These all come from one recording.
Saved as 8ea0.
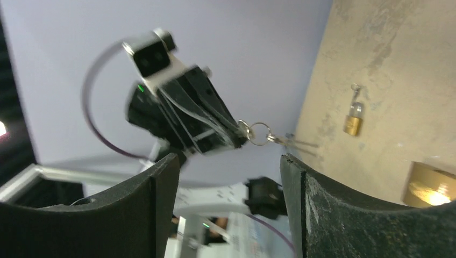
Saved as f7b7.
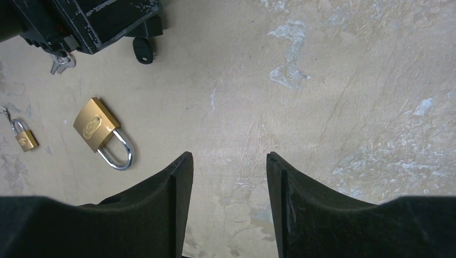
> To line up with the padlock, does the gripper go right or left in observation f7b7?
Left
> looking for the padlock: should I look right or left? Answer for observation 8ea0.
Right
